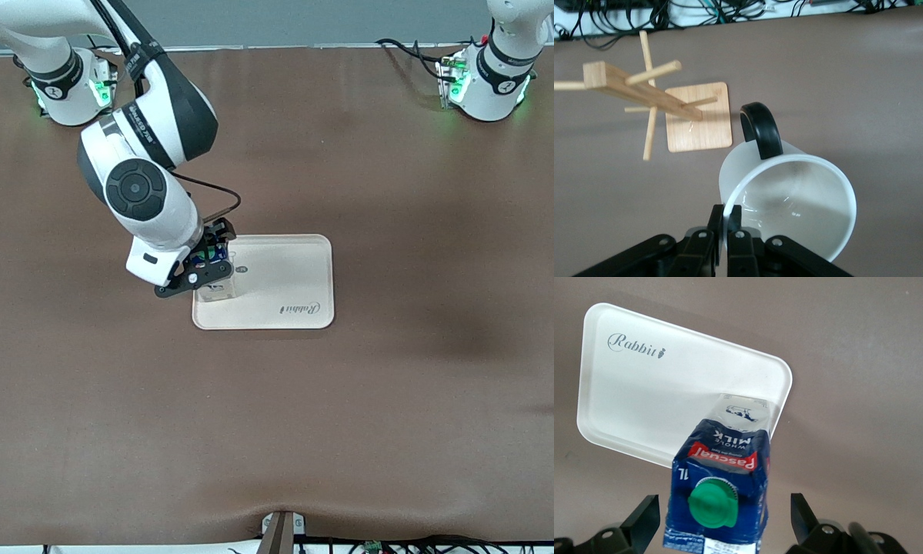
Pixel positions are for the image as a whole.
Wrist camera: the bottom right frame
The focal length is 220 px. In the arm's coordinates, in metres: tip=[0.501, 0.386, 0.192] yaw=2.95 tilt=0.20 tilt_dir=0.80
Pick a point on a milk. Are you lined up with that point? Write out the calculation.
Milk: at (721, 478)
Where the gripper would land: (725, 497)
Offset right in the image ~ 0.000 m
Offset up in the image ~ 0.025 m
Image right, in the arm's axes = (cos(yaw), sin(yaw)) = (cos(2.95), sin(2.95)) = (-0.982, 0.190)
Image up, in the arm's axes = (-sin(yaw), cos(yaw)) = (-0.190, -0.982)
Move = offset right * image right + offset up * image up = 0.000 * (-0.982, 0.190) + 0.025 * (-0.190, -0.982) = (-0.005, -0.025) m
New position = tip + move = (0.501, 0.386) + (-0.005, -0.025) = (0.496, 0.361) m
Distance to move = sqrt((-0.005)**2 + (-0.025)**2) = 0.025 m
Lined up (within 0.02 m)? 0.025 >= 0.02, so no
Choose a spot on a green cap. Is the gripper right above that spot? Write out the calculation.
Green cap: at (712, 506)
Where the gripper would land: (725, 497)
Offset right in the image ~ -0.004 m
Offset up in the image ~ 0.010 m, ignoring height (the point only appears below the landing spot because of the viewpoint)
Image right, in the arm's axes = (cos(yaw), sin(yaw)) = (cos(2.95), sin(2.95)) = (-0.982, 0.190)
Image up, in the arm's axes = (-sin(yaw), cos(yaw)) = (-0.190, -0.982)
Move = offset right * image right + offset up * image up = -0.004 * (-0.982, 0.190) + 0.010 * (-0.190, -0.982) = (0.002, -0.011) m
New position = tip + move = (0.501, 0.386) + (0.002, -0.011) = (0.503, 0.375) m
Distance to move = sqrt(0.002**2 + (-0.011)**2) = 0.011 m
Lined up (within 0.02 m)? 0.011 < 0.02, so yes
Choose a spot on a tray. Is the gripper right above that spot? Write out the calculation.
Tray: at (680, 392)
Where the gripper would land: (725, 497)
Offset right in the image ~ -0.097 m
Offset up in the image ~ 0.044 m
Image right, in the arm's axes = (cos(yaw), sin(yaw)) = (cos(2.95), sin(2.95)) = (-0.982, 0.190)
Image up, in the arm's axes = (-sin(yaw), cos(yaw)) = (-0.190, -0.982)
Move = offset right * image right + offset up * image up = -0.097 * (-0.982, 0.190) + 0.044 * (-0.190, -0.982) = (0.087, -0.062) m
New position = tip + move = (0.501, 0.386) + (0.087, -0.062) = (0.588, 0.324) m
Distance to move = sqrt(0.087**2 + (-0.062)**2) = 0.107 m
Lined up (within 0.02 m)? 0.107 >= 0.02, so no
